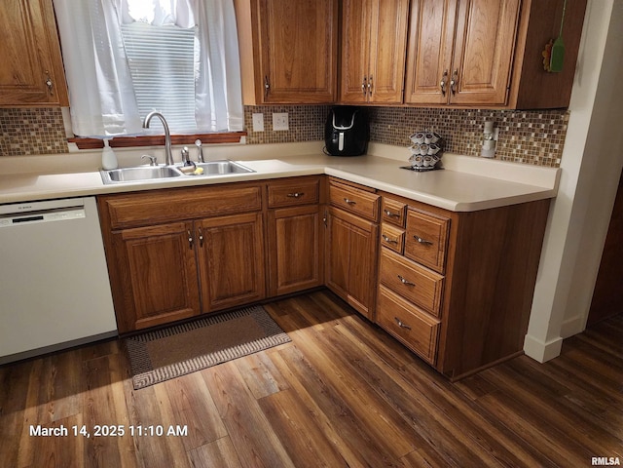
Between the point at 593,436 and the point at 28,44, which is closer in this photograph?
the point at 593,436

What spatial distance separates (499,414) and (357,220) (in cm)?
115

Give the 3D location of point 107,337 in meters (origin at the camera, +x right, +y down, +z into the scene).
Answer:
(-1.13, 0.57, 2.29)

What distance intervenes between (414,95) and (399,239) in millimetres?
786

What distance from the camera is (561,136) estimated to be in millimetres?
1866

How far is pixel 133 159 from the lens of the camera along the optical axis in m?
2.58

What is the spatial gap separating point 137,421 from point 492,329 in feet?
5.40

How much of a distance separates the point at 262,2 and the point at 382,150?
4.00ft

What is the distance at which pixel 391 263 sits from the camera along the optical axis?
2.12 metres

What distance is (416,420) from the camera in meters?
1.73

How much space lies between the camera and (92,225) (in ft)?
6.64

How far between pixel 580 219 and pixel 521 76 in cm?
76

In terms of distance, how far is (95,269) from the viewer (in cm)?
210

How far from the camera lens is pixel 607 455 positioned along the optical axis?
1554 millimetres

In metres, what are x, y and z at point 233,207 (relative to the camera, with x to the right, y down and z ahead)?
(-0.44, -0.15, 2.35)

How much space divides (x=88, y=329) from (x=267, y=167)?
135 cm

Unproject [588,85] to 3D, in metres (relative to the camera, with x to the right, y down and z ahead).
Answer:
(1.17, -0.63, 1.75)

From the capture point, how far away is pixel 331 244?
265 centimetres

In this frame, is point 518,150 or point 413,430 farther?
point 518,150

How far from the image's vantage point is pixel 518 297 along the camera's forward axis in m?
2.03
